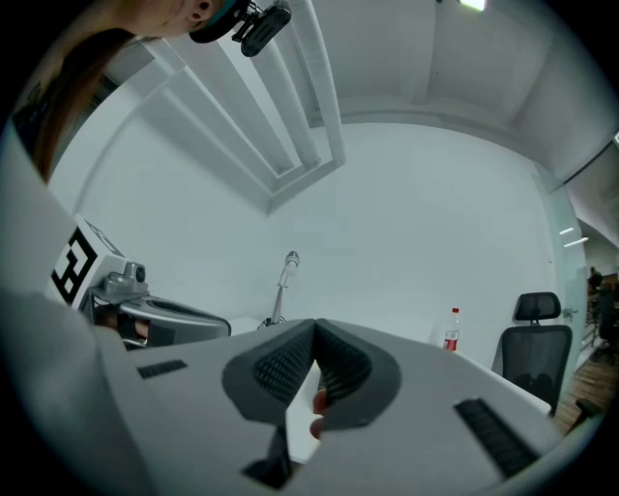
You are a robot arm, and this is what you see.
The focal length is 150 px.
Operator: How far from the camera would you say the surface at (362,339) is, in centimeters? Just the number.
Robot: 7.0
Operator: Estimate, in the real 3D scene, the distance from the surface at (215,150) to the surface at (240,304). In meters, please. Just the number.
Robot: 0.864
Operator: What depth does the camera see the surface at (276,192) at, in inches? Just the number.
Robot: 41.3
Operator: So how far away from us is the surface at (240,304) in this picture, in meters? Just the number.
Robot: 0.791
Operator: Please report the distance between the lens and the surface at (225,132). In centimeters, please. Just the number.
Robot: 61.9
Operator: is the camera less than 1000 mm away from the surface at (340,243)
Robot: yes
